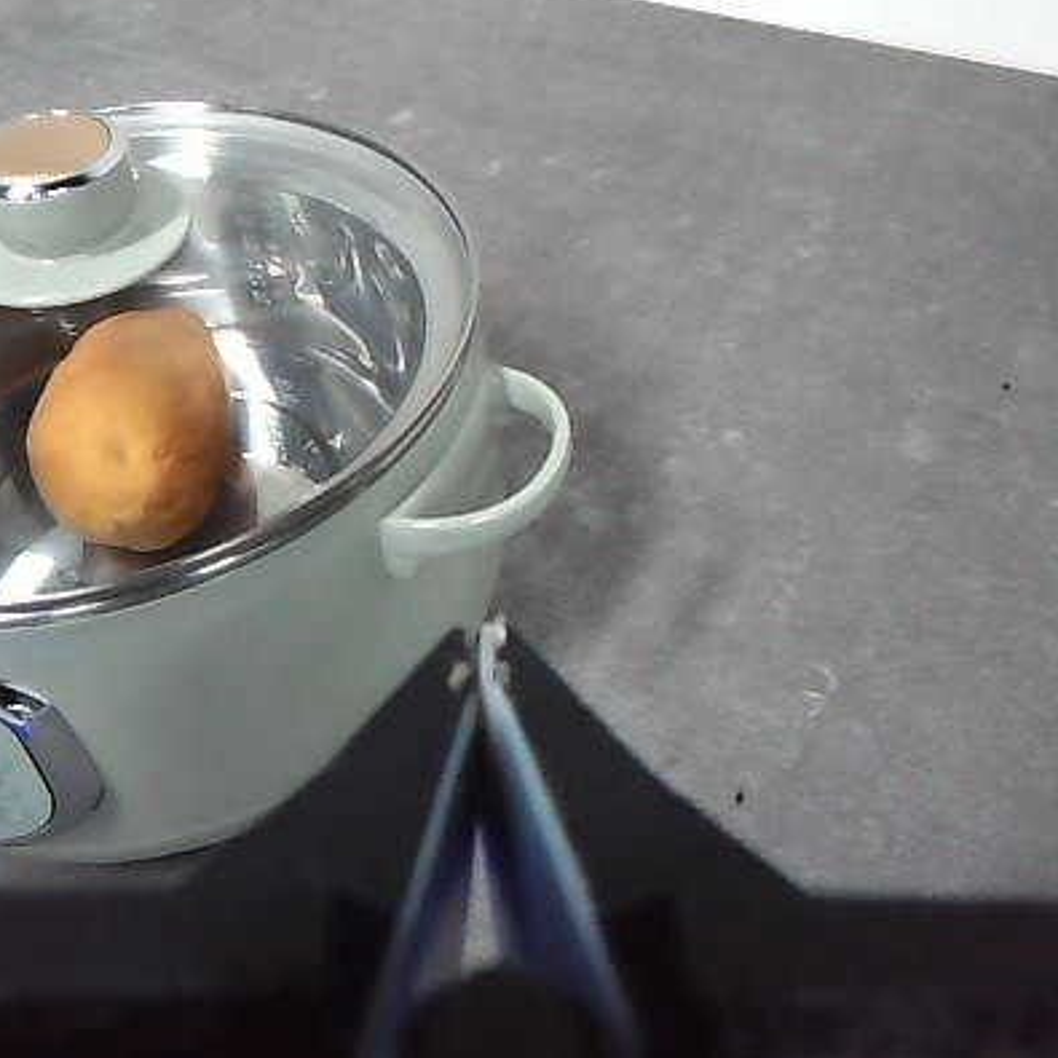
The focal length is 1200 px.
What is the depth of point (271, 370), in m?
0.47
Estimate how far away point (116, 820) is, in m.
0.34
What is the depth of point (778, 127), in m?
0.69
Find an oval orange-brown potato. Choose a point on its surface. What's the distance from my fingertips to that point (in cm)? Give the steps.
Where the fingertips would meet: pixel (480, 657), depth ≈ 13.4 cm
Oval orange-brown potato: pixel (132, 424), depth ≈ 38.6 cm
Forward = object depth − fingertip depth = 38.6 − 13.4 = 25.2 cm
Right of the fingertips ≈ -11.1 cm
Down from the fingertips ≈ -2.6 cm
Total distance = √(forward² + right² + down²) = √(25.2² + (-11.1)² + (-2.6)²) = 27.7 cm
